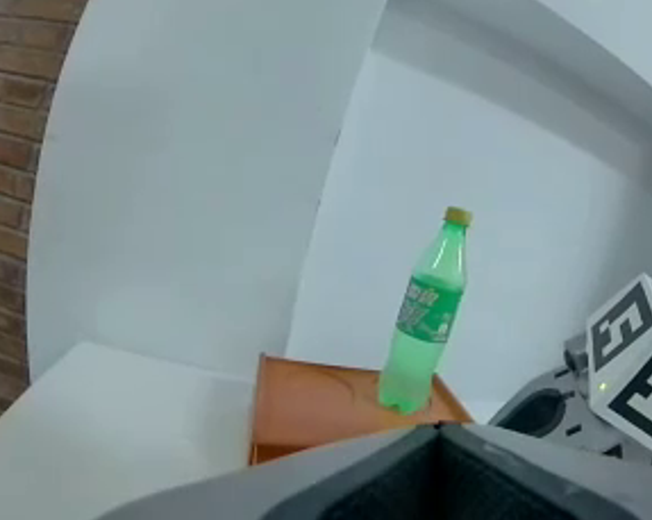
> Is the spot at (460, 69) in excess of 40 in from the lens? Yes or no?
no
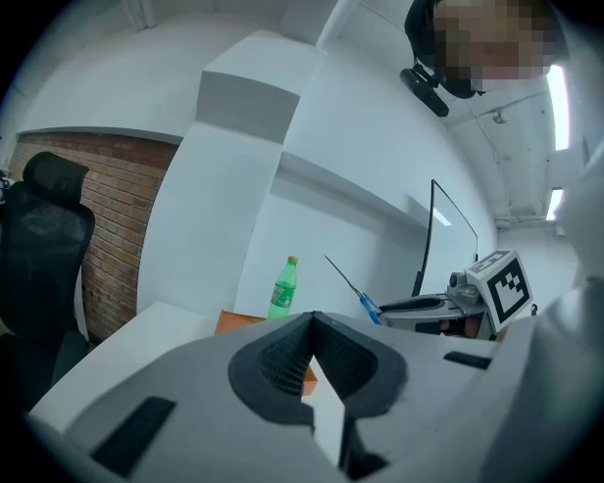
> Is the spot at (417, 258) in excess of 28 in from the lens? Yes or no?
yes
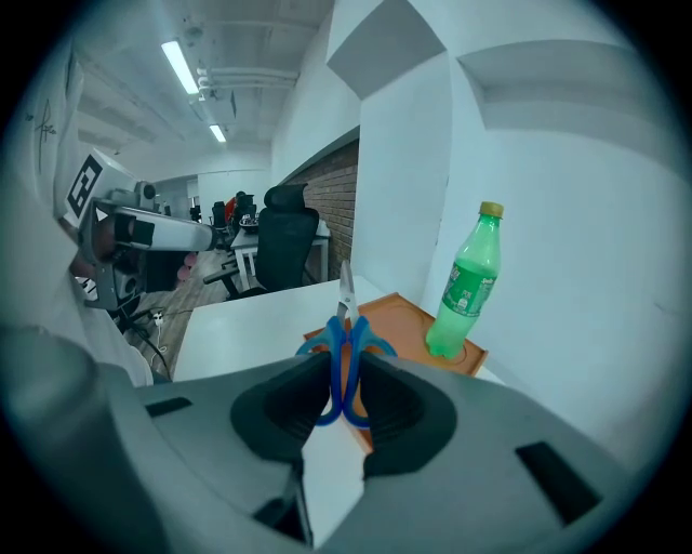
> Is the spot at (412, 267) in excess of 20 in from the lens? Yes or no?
no
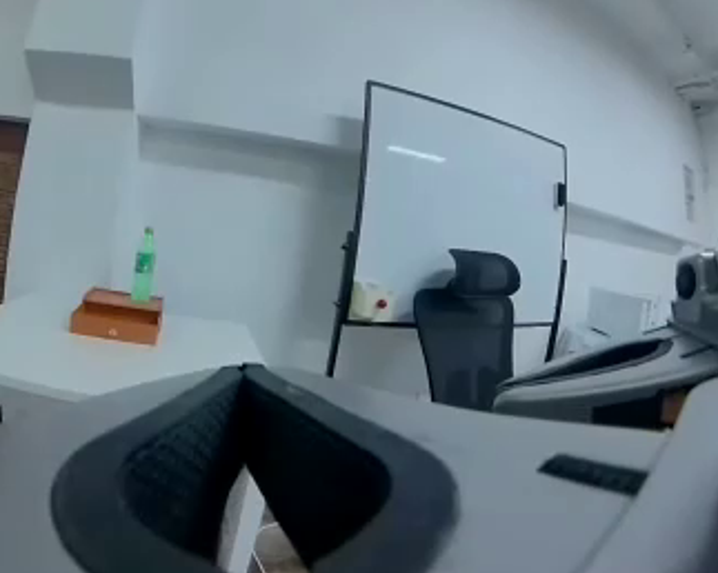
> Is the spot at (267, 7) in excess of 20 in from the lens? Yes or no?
yes
